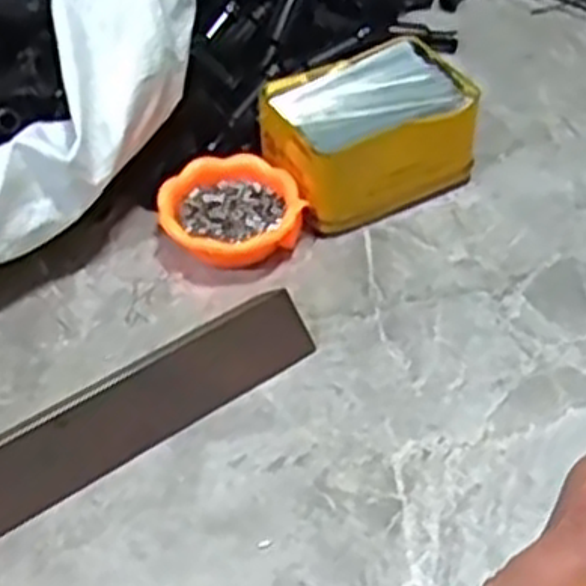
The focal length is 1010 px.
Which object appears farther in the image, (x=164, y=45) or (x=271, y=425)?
(x=164, y=45)

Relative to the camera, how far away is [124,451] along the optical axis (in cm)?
47.8

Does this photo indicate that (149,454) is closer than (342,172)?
Yes

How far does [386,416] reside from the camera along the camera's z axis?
0.491 metres

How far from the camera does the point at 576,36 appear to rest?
0.742 metres

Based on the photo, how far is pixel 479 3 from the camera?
77.6 centimetres

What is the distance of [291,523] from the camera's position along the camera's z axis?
0.449m

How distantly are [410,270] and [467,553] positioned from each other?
0.602 feet

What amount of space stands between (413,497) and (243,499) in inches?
3.09

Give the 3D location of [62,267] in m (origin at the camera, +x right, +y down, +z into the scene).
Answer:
(-0.129, -0.014, 0.571)

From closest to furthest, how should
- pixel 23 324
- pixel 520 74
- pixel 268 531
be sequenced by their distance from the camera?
pixel 268 531
pixel 23 324
pixel 520 74

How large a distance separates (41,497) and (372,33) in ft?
1.206

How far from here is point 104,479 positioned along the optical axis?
470 mm

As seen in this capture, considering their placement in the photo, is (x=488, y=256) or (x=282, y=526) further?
(x=488, y=256)

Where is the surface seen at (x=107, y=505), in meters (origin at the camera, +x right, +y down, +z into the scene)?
(-0.085, 0.098, 0.459)

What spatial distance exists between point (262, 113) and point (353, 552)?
27.0cm

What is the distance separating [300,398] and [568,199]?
0.225 metres

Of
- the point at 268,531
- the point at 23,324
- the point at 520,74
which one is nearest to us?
the point at 268,531

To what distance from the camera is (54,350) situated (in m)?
0.529

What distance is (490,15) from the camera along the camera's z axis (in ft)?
2.508

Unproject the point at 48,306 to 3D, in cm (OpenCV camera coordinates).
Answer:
(-13.2, 0.8, 55.0)

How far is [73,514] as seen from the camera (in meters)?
0.457

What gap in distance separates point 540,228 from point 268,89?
17.6 centimetres
